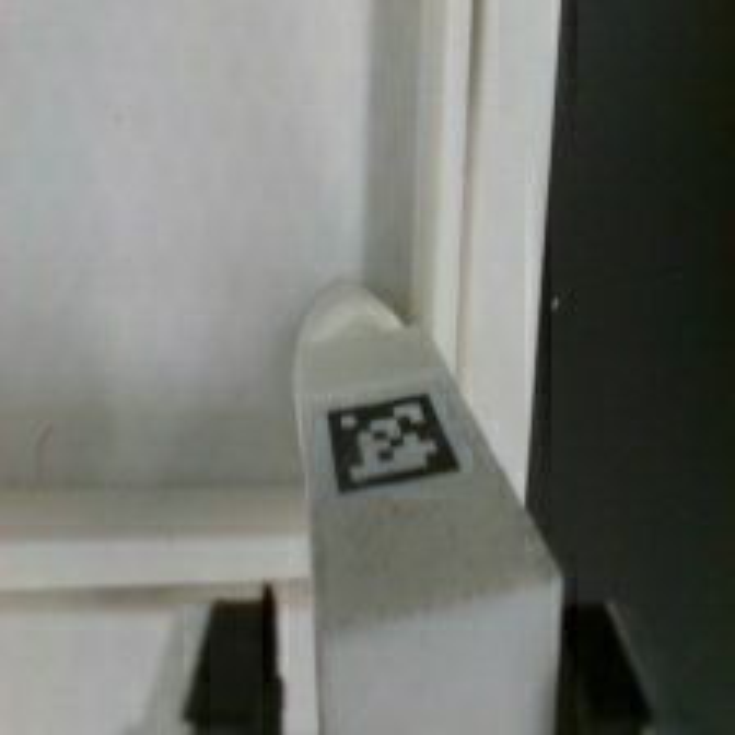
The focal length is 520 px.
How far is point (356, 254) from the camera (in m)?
0.16
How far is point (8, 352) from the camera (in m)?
0.14
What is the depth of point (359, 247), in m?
0.16
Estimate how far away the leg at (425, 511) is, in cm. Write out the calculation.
Physical size ≈ 3.1 cm
Edge pixels: (310, 520), (519, 504)
Size in the image = √((519 - 310)² + (520 - 504)²) = 210 px
Distance from the camera = focal length · physical size / size in the image = 520 · 3.1 / 210 = 7.7 cm
